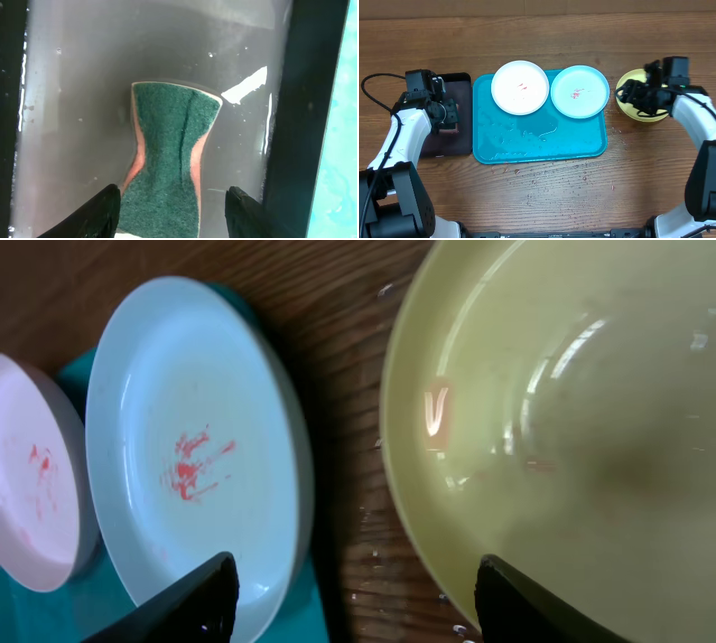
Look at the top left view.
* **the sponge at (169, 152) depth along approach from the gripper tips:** 1.9 centimeters
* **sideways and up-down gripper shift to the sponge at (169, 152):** 0.1 centimeters to the left, then 1.0 centimeters up
